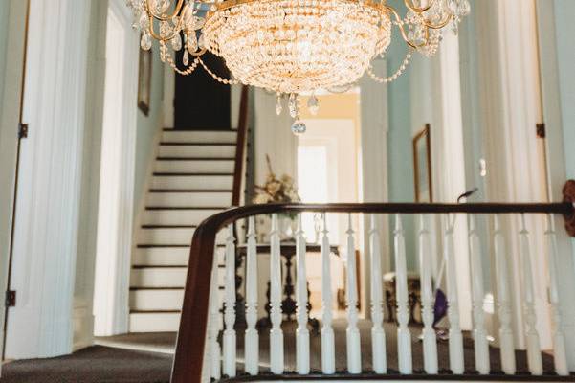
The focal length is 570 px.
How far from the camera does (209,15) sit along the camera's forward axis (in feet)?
9.01

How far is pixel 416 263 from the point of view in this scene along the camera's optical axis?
6320mm

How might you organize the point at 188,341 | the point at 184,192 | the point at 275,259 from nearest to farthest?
the point at 188,341 < the point at 275,259 < the point at 184,192

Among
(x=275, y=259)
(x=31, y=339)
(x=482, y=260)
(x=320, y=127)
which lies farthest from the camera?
(x=320, y=127)

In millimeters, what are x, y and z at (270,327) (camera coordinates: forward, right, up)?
(5070, -153, -1208)

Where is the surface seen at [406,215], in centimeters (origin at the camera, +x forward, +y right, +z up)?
(648, 134, -28)

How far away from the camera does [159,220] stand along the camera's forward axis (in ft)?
20.4

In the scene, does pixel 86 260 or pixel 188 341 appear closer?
pixel 188 341

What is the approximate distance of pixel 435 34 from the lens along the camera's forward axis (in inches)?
115

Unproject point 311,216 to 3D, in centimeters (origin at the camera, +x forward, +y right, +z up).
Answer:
(998, 42, -44)

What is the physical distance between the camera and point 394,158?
6.79 m

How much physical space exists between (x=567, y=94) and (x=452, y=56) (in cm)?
229

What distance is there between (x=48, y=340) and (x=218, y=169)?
360 centimetres

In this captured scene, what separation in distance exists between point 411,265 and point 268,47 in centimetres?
434

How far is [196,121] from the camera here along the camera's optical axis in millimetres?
8320

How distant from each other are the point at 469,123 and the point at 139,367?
118 inches

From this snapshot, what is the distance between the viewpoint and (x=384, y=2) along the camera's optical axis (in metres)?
2.81

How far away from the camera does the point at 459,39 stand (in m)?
4.55

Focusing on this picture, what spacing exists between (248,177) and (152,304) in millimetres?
2319

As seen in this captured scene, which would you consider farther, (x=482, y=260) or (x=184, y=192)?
(x=184, y=192)

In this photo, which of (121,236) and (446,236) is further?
(121,236)

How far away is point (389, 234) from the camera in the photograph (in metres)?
6.57

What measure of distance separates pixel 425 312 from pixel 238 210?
1113 mm
